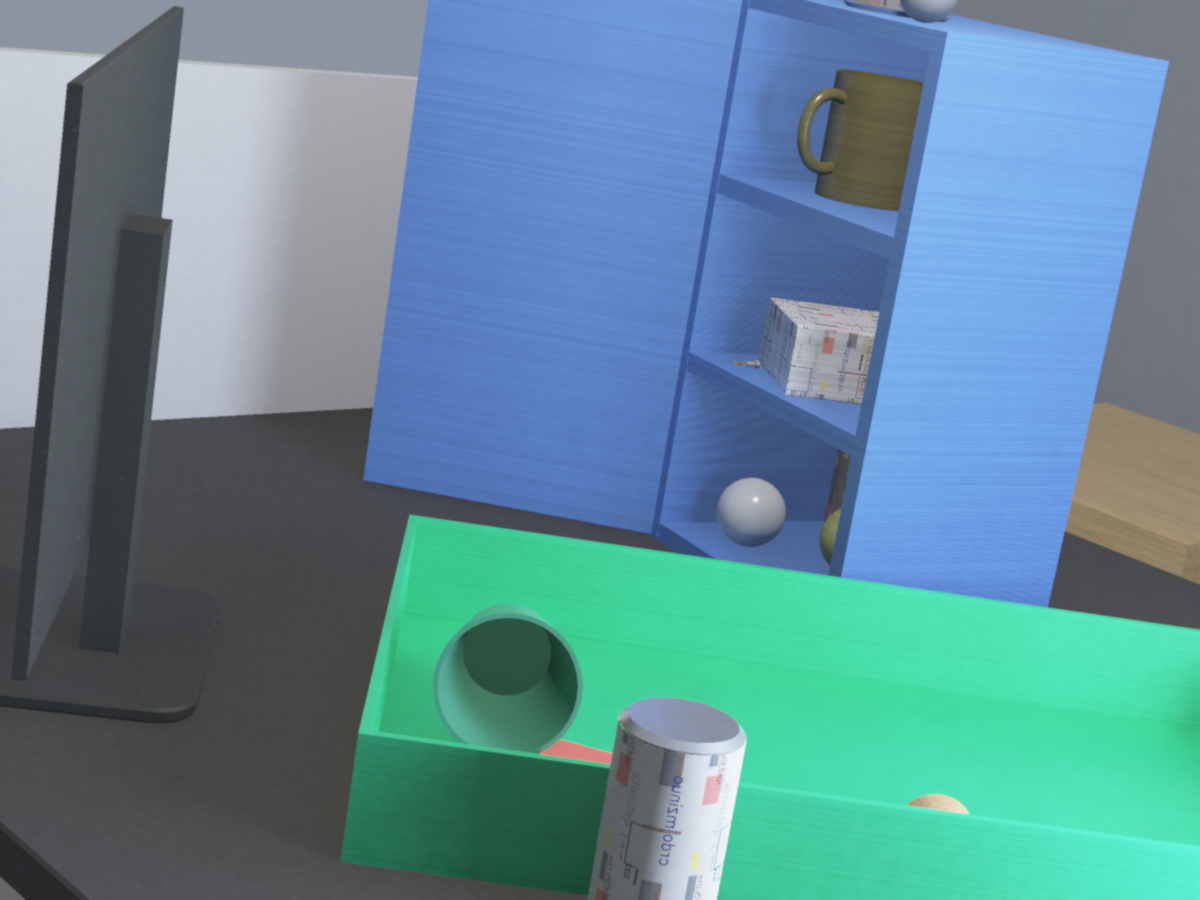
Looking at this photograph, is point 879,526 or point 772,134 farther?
point 772,134

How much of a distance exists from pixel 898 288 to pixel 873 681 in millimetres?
283

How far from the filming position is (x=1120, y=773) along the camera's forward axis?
146.8 cm

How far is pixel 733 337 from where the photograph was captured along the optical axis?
1.804 m

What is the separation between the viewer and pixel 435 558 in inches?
60.52

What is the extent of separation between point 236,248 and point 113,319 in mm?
638

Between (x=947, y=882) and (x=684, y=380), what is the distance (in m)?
0.692

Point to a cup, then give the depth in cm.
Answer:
(508, 681), 138.9 cm

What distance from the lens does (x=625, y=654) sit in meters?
1.540

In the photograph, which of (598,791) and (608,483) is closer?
(598,791)

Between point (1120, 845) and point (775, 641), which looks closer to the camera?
point (1120, 845)

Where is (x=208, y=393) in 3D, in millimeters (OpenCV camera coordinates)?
(-355, -51, 1972)

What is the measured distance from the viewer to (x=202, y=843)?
1.163 m

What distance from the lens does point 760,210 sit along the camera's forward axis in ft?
5.838

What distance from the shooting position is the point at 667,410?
1807 millimetres

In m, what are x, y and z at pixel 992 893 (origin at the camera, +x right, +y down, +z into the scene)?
(0.213, 0.240, 1.179)

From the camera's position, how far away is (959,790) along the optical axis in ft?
4.572

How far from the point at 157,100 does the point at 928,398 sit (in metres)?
0.589
